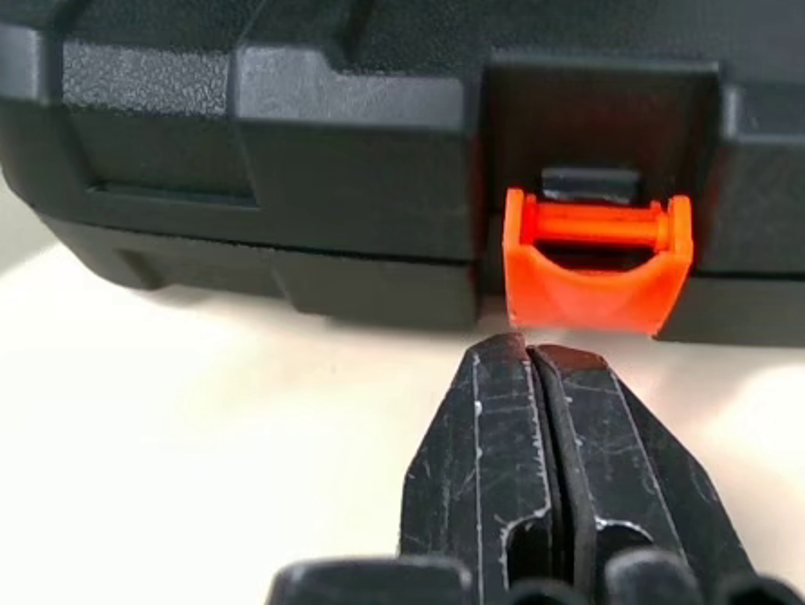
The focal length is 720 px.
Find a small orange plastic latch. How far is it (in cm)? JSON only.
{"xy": [549, 293], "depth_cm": 11.0}
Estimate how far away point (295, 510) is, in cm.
12.7
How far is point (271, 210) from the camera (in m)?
0.12
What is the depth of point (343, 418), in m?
0.14
